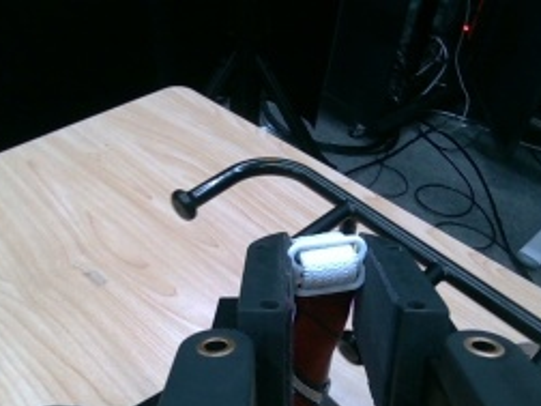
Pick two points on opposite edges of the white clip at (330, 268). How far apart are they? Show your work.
Actual size: about 1.4 cm
Edge pixels: (324, 233), (334, 292)
Size in pixels = sqrt((334 - 324)^2 + (292 - 233)^2) = 60 px
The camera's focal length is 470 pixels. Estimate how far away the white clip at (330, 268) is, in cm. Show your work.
Depth = focal length * actual size / size in pixels = 470 * 1.4 / 60 = 11.0 cm
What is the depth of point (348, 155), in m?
1.639
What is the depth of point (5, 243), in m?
0.424
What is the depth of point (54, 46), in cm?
111.9
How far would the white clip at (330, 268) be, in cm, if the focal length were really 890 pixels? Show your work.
Depth = focal length * actual size / size in pixels = 890 * 1.4 / 60 = 20.8 cm
